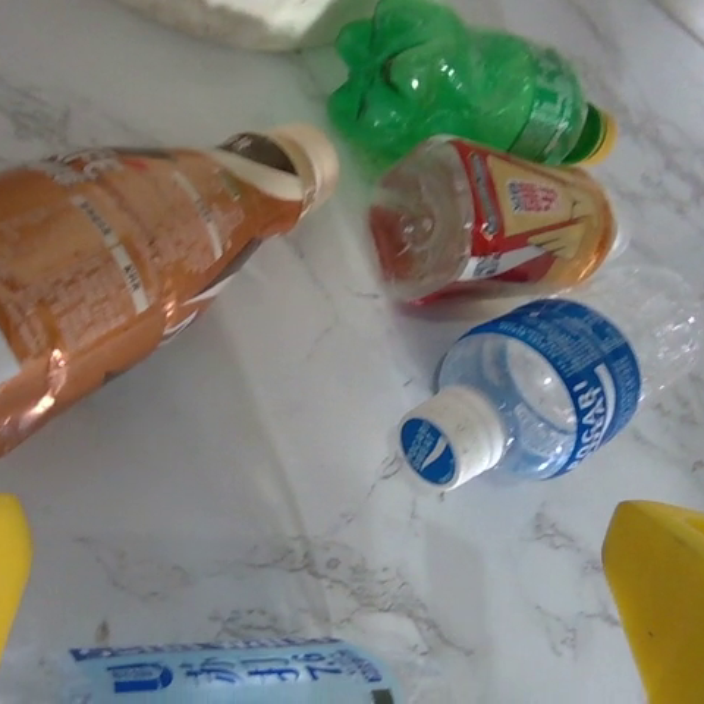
What would it take, sideways and vertically, for the arm to point at the green bottle located at (427, 74), in millimetres?
Right by 40 millimetres, then up by 57 millimetres.
Find the left/right offset of the pale blue-labelled bottle located at (269, 671) relative to the tips of the gripper. Give it in millimetres.
Left by 11 millimetres.
how much up/down does the arm need to go, in the tool frame, to face the pale blue-labelled bottle located at (269, 671) straight on
Give it in millimetres.
Down by 60 millimetres.
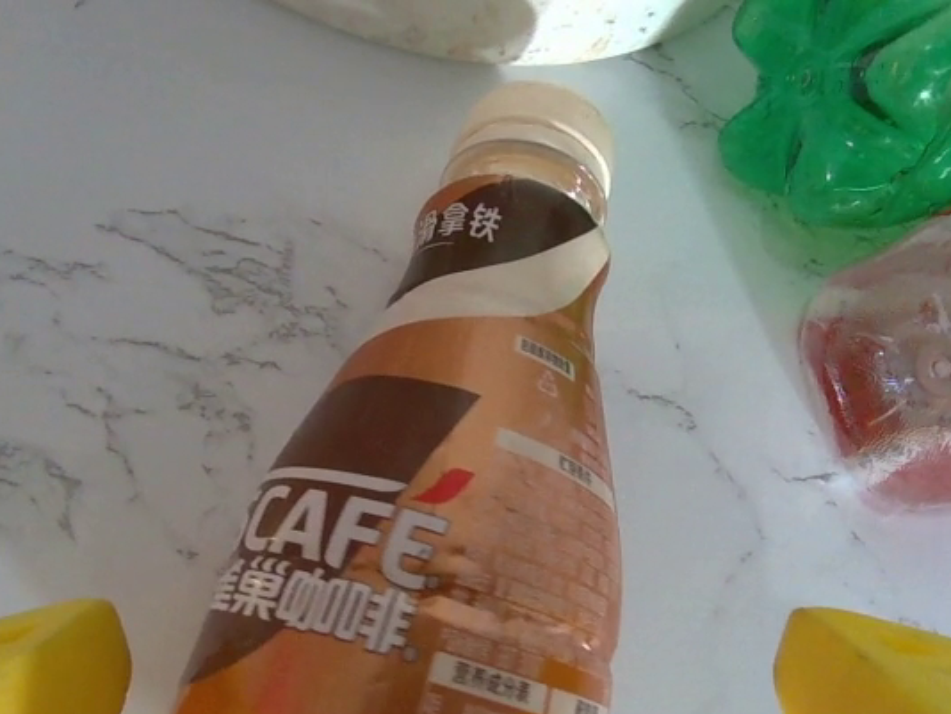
What would it take, sideways and vertically, for the arm to point at the green bottle, in millimetres?
Right by 82 millimetres, then up by 58 millimetres.
